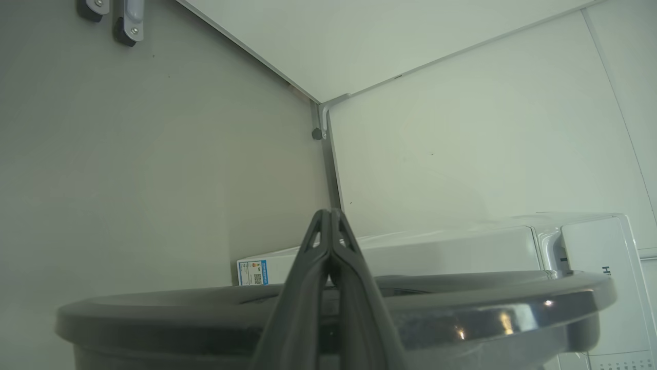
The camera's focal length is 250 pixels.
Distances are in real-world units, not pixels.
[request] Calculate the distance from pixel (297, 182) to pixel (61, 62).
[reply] roughly 77.0 cm
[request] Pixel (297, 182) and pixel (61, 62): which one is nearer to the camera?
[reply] That would be pixel (61, 62).
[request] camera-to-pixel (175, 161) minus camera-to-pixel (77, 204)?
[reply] 18.8 cm.
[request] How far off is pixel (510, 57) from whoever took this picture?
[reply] It's roughly 82.7 cm from the lens.
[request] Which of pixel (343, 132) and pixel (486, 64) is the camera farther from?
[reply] It would be pixel (343, 132).
